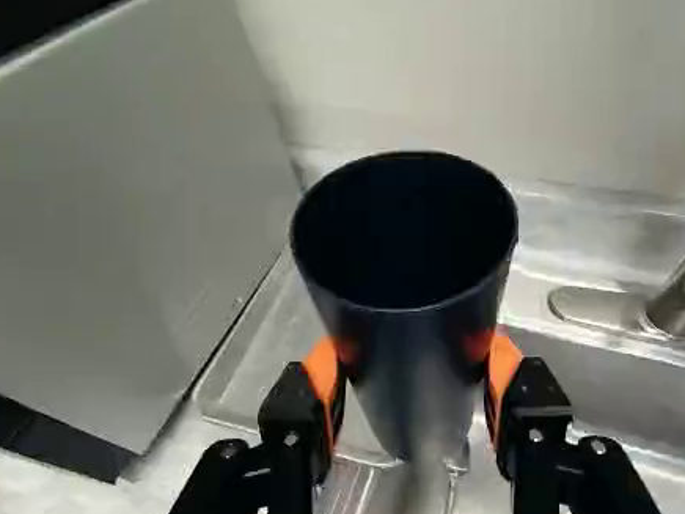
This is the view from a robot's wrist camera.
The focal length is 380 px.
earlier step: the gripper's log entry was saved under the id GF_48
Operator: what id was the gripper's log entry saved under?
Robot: GF_48
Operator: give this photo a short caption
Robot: gripper holding a dark cup by a metal sink
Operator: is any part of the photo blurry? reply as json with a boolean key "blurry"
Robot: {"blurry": true}
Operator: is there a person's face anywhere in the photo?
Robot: no, there isn't
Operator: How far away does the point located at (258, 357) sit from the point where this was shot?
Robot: 45.3 cm
